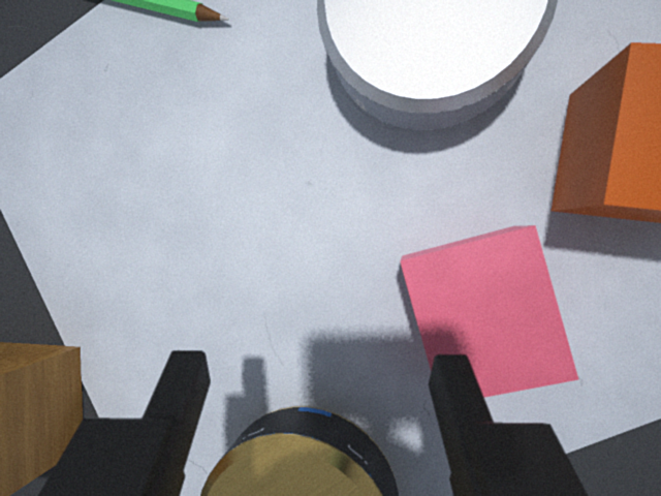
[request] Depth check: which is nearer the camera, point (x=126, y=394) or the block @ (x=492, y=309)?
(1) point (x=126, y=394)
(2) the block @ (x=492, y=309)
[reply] 2
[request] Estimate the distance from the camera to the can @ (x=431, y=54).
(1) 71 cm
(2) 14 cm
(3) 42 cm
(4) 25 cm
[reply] 2
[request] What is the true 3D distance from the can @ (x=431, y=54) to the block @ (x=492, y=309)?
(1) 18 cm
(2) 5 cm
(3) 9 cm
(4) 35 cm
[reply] 3
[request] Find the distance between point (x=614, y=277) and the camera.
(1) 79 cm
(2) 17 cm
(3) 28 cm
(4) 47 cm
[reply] 2
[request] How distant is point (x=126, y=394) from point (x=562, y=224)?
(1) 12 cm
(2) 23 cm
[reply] 2
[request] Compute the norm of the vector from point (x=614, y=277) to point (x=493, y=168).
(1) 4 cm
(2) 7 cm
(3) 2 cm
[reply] 2
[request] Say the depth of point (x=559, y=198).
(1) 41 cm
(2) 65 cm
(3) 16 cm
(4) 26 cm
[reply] 3
